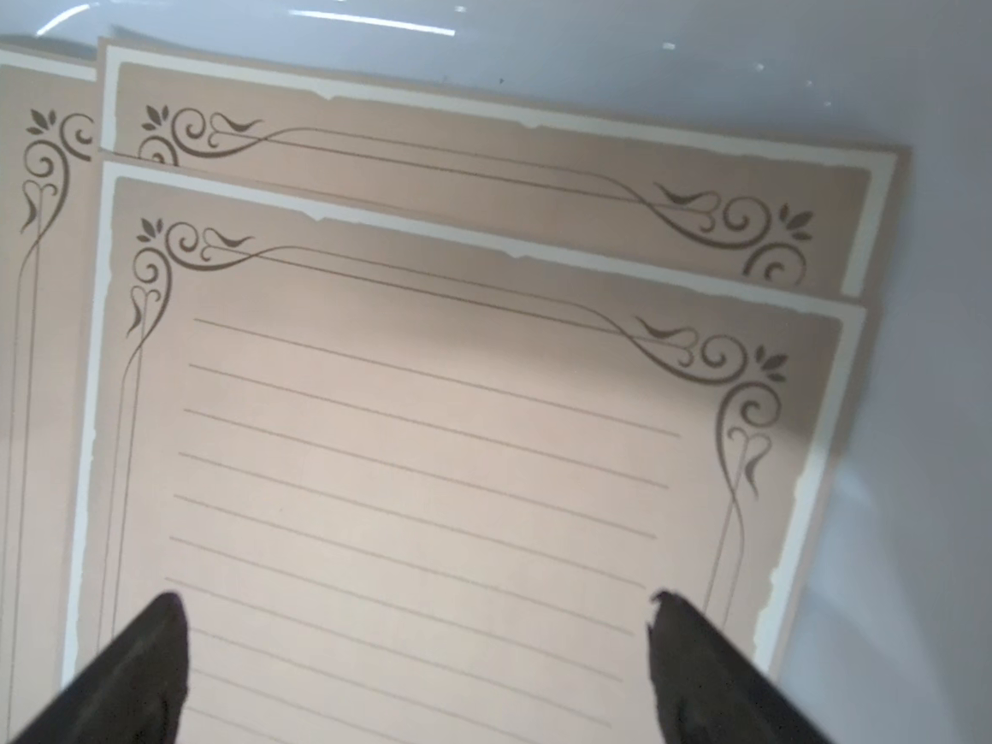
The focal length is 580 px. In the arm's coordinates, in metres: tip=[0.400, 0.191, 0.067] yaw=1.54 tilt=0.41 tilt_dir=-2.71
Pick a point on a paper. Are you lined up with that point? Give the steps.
Paper: at (419, 444)
Going straight down, the gripper lands at: (459, 480)
Gap right in the picture ~ -0.010 m
Gap up in the picture ~ 0.008 m
Picture right, in the arm's axes = (cos(yaw), sin(yaw)) = (cos(1.54), sin(1.54)) = (0.031, 1.000)
Picture up, in the arm's axes = (-sin(yaw), cos(yaw)) = (-1.000, 0.031)
Move = gap right * picture right + gap up * picture up = -0.010 * (0.031, 1.000) + 0.008 * (-1.000, 0.031) = (-0.008, -0.010) m
Target = tip + move = (0.400, 0.191) + (-0.008, -0.010) = (0.392, 0.181) m
Length of the move = sqrt((-0.008)**2 + (-0.010)**2) = 0.013 m
Lined up (within 0.02 m)? 0.013 < 0.02, so yes
